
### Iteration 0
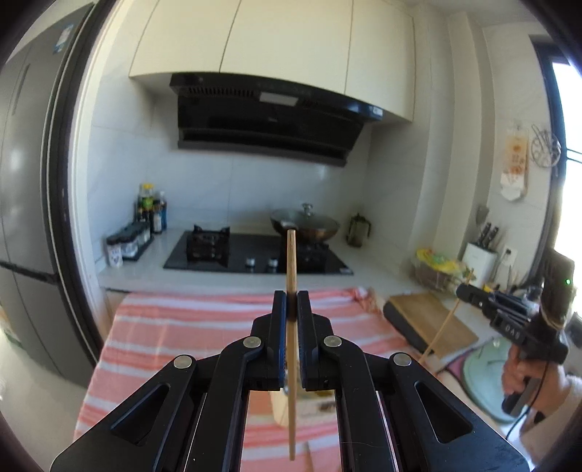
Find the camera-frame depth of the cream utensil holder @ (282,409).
30.6 centimeters.

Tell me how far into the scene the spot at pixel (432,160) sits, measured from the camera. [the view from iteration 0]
81.2 centimeters.

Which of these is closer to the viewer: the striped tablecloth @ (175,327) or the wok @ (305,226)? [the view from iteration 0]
The striped tablecloth.


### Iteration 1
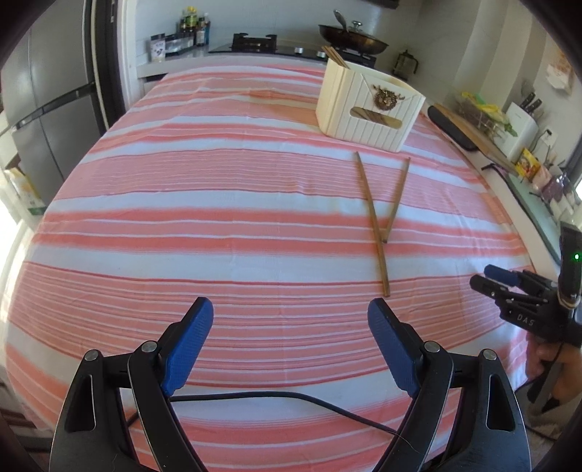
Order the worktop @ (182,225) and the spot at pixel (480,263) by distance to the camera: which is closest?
The worktop @ (182,225).

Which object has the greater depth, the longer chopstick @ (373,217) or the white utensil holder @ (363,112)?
The white utensil holder.

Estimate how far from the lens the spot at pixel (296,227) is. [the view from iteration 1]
21.7 centimeters.

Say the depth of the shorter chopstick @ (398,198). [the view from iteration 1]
27.3 centimeters.


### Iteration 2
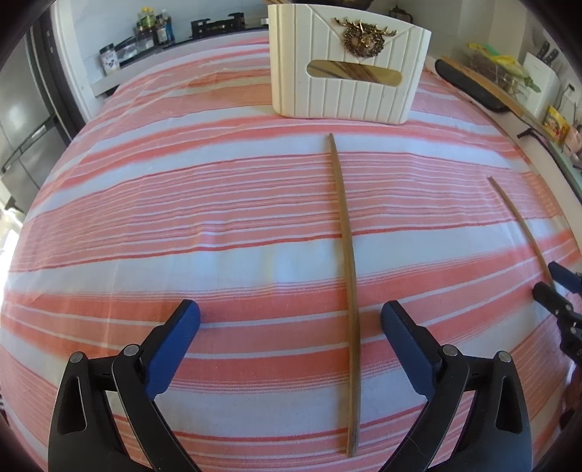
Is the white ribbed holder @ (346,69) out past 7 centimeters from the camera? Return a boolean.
True

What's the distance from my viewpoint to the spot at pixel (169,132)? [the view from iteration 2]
20.2 centimeters.


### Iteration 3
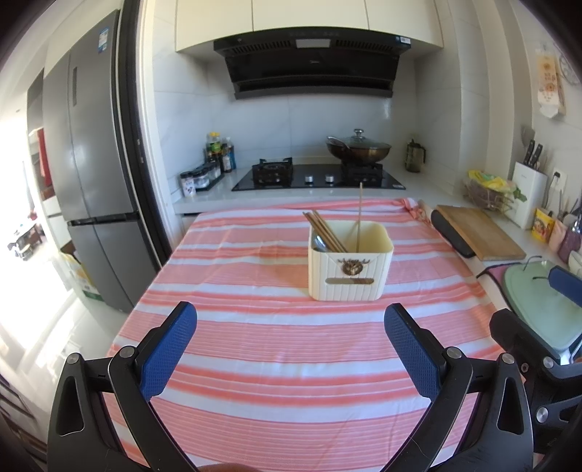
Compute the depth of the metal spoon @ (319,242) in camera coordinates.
48.2 centimeters.

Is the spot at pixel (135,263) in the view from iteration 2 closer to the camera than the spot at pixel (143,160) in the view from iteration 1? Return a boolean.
True

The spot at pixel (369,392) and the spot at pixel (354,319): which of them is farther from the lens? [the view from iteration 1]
The spot at pixel (354,319).

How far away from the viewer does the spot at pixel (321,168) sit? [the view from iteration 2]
16.5 centimeters.

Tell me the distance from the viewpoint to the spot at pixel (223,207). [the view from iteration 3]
85.5 centimeters.

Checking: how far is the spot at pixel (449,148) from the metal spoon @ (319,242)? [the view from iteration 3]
87.8 centimeters.

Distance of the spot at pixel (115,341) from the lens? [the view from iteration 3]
35.1 centimeters.

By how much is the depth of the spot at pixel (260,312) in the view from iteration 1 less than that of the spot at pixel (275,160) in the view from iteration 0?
99.2 centimeters.

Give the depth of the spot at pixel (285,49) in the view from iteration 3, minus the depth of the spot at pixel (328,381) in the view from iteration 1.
65.9 centimeters.

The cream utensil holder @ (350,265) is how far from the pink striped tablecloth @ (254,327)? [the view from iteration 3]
21.4 centimeters.

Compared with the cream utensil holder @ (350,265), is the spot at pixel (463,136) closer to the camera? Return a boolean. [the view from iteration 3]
False

